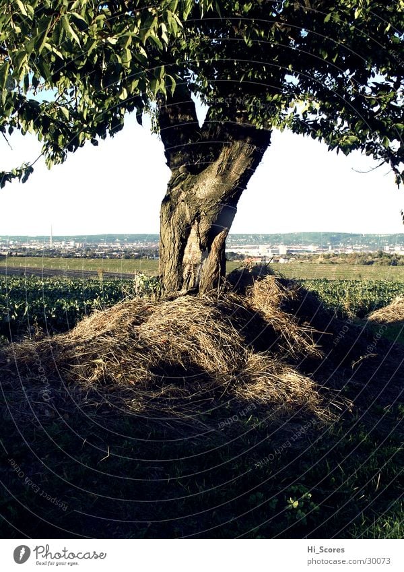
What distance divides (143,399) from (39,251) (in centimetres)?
469

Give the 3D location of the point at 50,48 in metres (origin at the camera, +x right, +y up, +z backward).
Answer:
(-1.32, 2.08, -4.43)

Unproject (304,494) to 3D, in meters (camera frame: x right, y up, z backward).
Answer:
(0.89, -1.80, -4.39)

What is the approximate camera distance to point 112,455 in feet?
15.8

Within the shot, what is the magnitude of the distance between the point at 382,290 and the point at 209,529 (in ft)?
53.9

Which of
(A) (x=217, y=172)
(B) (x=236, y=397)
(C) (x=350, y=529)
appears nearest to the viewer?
(C) (x=350, y=529)

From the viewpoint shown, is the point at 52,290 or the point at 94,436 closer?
the point at 94,436

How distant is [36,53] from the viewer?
462 cm

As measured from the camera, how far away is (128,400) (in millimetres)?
5785

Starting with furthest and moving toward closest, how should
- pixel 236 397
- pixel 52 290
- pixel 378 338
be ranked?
pixel 52 290
pixel 378 338
pixel 236 397

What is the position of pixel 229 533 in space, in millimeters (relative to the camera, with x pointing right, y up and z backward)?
(213, -1940, -3959)

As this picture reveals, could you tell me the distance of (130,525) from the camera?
404 centimetres

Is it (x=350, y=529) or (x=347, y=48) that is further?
(x=347, y=48)

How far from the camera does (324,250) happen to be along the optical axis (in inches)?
393

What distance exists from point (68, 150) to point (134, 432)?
4.23 metres

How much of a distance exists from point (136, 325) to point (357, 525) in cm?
389

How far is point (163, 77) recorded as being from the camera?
200 inches

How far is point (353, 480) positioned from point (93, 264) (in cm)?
2983

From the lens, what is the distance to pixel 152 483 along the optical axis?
14.8ft

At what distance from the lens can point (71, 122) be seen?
25.0 feet

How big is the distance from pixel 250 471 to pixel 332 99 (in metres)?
5.02

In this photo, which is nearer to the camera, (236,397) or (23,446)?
(23,446)

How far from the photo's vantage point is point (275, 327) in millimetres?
7535
